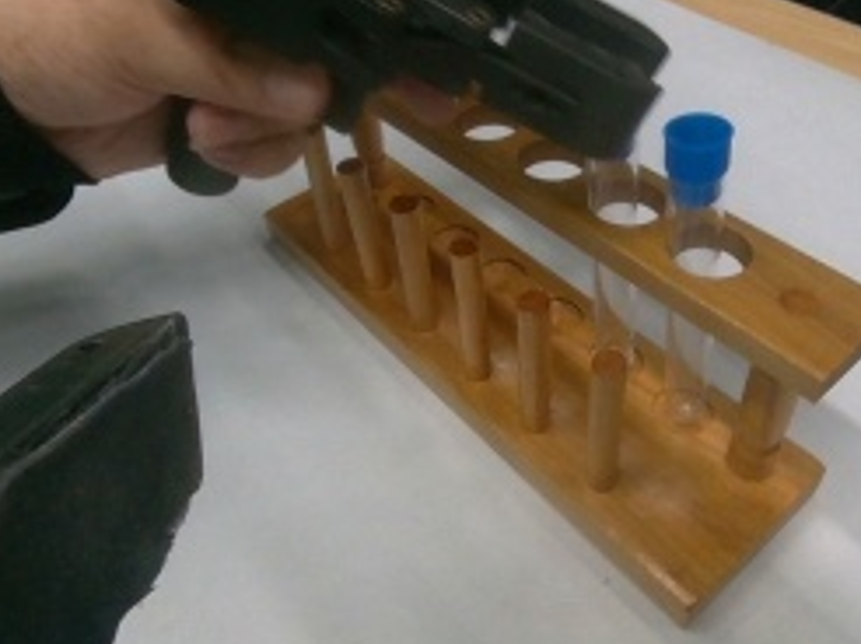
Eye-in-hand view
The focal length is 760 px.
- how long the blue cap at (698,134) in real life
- 2.2 cm
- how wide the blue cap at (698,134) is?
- 1.5 cm
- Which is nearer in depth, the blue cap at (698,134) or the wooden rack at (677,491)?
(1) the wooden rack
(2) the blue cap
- 2
